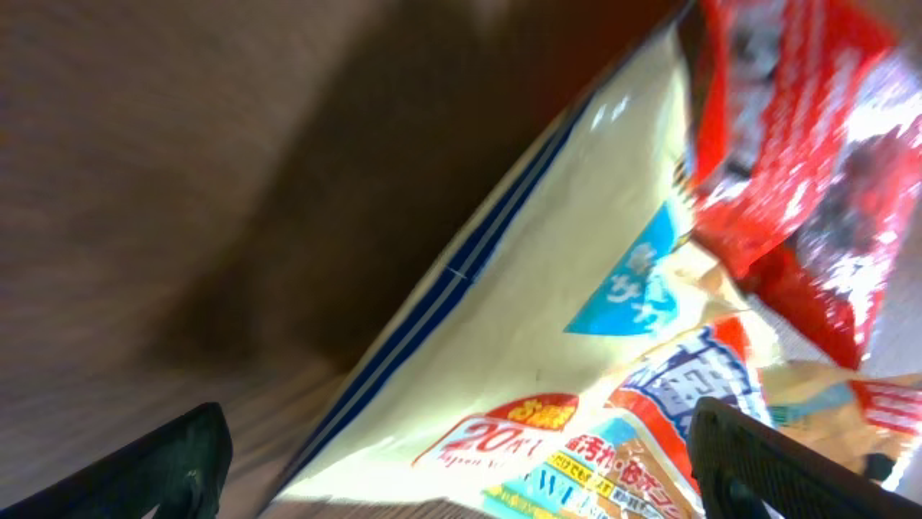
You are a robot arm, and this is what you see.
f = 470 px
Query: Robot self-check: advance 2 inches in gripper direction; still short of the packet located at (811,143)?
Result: Yes
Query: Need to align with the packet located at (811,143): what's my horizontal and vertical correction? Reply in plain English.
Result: 4.5 inches to the right and 1.6 inches up to line up with the packet located at (811,143).
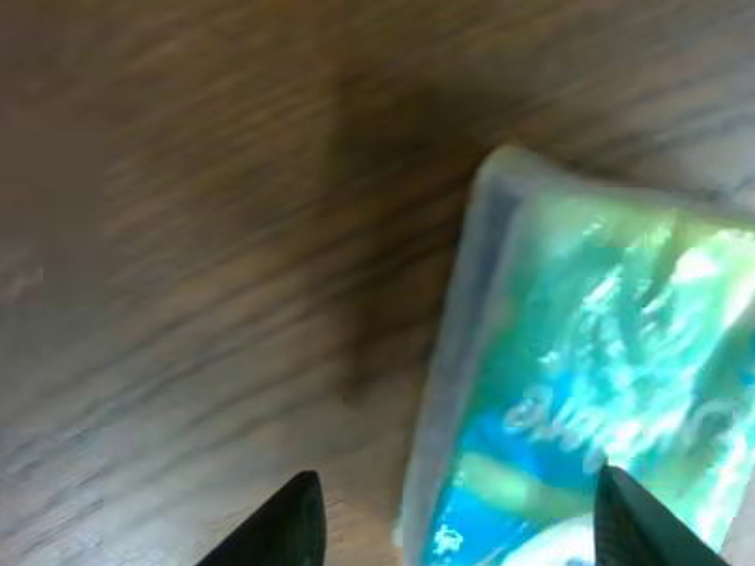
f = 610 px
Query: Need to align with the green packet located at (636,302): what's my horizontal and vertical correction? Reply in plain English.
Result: 1.1 inches to the right and 1.1 inches up to line up with the green packet located at (636,302).
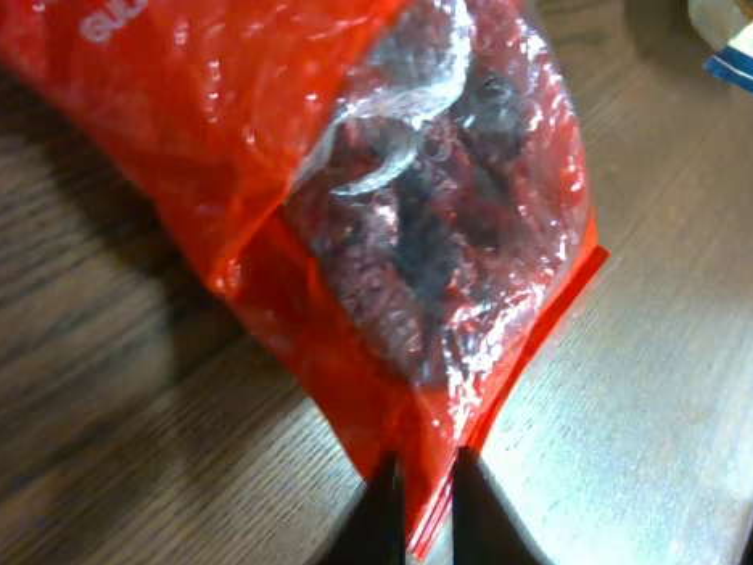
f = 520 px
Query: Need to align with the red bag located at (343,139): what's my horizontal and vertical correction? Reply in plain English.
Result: 0.6 inches to the left and 2.2 inches up to line up with the red bag located at (343,139).
